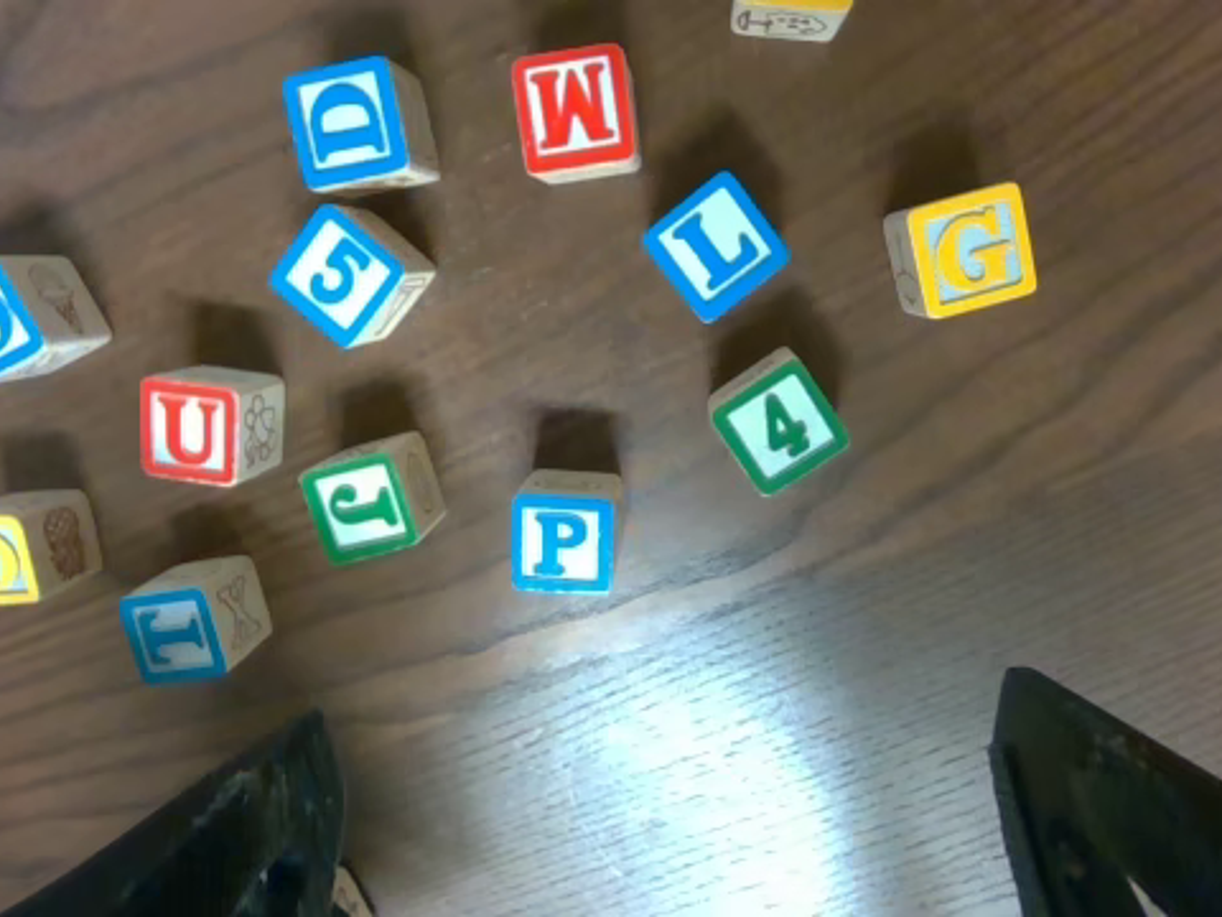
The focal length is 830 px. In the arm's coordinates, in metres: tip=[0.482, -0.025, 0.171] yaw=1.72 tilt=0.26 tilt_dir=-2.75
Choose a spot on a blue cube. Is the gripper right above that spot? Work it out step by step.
Blue cube: pixel (357, 113)
Where the gripper would land: (679, 467)
Gap right in the picture ≈ -0.087 m
Gap up in the picture ≈ 0.103 m
Picture right, in the arm's axes = (cos(yaw), sin(yaw)) = (cos(1.72), sin(1.72)) = (-0.149, 0.989)
Picture up, in the arm's axes = (-sin(yaw), cos(yaw)) = (-0.989, -0.149)
Move = gap right * picture right + gap up * picture up = -0.087 * (-0.149, 0.989) + 0.103 * (-0.989, -0.149) = (-0.089, -0.101) m
Goal = tip + move = (0.482, -0.025) + (-0.089, -0.101) = (0.393, -0.126) m
Distance to move = sqrt((-0.089)^2 + (-0.101)^2) = 0.135 m
Lined up (within 0.02 m)? 0.135 >= 0.02, so no
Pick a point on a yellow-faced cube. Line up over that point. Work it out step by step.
Yellow-faced cube: pixel (19, 546)
Where the gripper would land: (679, 467)
Gap right in the picture ≈ -0.208 m
Gap up in the picture ≈ -0.022 m
Picture right, in the arm's axes = (cos(yaw), sin(yaw)) = (cos(1.72), sin(1.72)) = (-0.149, 0.989)
Picture up, in the arm's axes = (-sin(yaw), cos(yaw)) = (-0.989, -0.149)
Move = gap right * picture right + gap up * picture up = -0.208 * (-0.149, 0.989) + (-0.022) * (-0.989, -0.149) = (0.053, -0.202) m
Goal = tip + move = (0.482, -0.025) + (0.053, -0.202) = (0.535, -0.227) m
Distance to move = sqrt(0.053^2 + (-0.202)^2) = 0.209 m
Already lined up (within 0.02 m)? 0.209 >= 0.02, so no
